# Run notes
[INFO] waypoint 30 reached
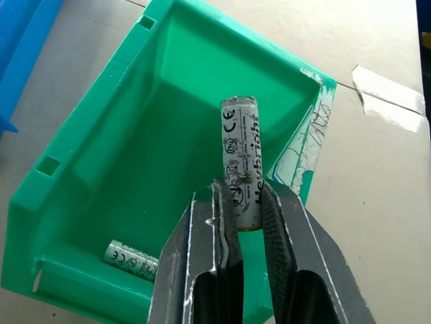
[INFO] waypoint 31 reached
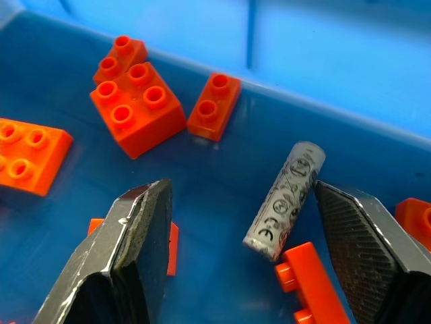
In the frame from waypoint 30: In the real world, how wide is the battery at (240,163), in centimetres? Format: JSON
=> {"result_cm": 1.4}
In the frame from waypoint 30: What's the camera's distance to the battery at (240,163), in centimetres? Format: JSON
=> {"result_cm": 9.7}
